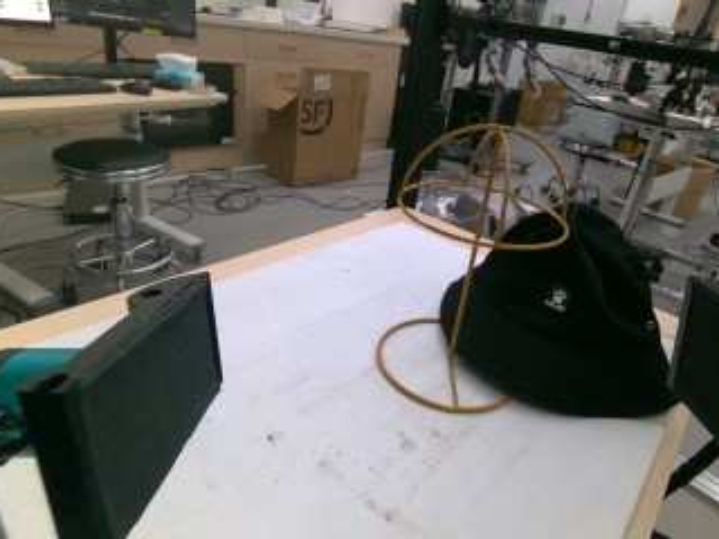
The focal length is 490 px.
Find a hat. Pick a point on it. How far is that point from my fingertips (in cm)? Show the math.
Where the fingertips would meet: at (437, 301), depth: about 11.4 cm
Hat: at (558, 337), depth: about 50.2 cm
Ahead = object depth - fingertip depth = 50.2 - 11.4 = 38.8 cm
Right of the fingertips: about 15.8 cm
Down from the fingertips: about 6.3 cm
Total distance = sqrt(ahead^2 + right^2 + down^2) = sqrt(38.8^2 + 15.8^2 + 6.3^2) = 42.4 cm
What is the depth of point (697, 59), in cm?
106.3
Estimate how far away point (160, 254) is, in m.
1.800
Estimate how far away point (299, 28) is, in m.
2.854
